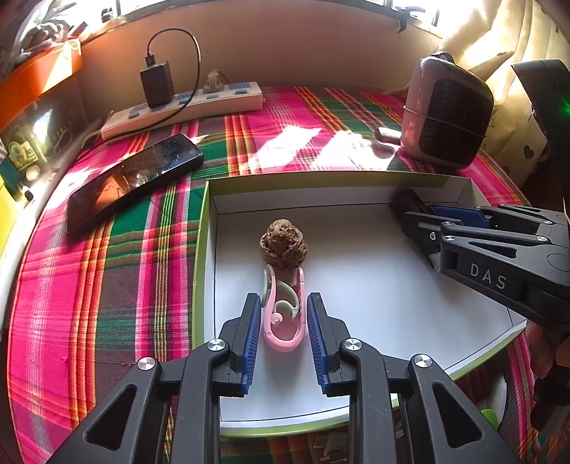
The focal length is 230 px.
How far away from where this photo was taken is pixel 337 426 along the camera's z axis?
0.07 meters

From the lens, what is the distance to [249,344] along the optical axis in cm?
7.9

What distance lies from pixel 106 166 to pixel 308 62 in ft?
1.33

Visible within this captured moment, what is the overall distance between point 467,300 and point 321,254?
0.12m

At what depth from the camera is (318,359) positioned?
7.5cm

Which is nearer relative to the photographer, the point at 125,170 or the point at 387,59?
the point at 125,170

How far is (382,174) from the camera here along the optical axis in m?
0.16

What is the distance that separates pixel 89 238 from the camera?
15.5 cm

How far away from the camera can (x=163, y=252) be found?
15.1 cm

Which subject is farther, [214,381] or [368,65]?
[368,65]

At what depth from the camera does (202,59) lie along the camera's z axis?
0.34 meters

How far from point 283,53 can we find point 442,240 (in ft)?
1.45

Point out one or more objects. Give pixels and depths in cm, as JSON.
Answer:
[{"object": "black phone", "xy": [132, 177], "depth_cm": 18.7}, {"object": "brown walnut", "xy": [283, 242], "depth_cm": 12.7}, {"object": "pink clip", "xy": [285, 313], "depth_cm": 11.3}, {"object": "white power strip", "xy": [226, 106], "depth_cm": 28.4}]

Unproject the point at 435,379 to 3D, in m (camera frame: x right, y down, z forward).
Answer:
(0.048, 0.046, 0.051)

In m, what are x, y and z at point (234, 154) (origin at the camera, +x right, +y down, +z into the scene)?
(-0.051, -0.079, 0.225)

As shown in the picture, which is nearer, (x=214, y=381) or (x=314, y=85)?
(x=214, y=381)

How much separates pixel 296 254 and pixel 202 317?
0.06m

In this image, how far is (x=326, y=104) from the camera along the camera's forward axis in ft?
1.09
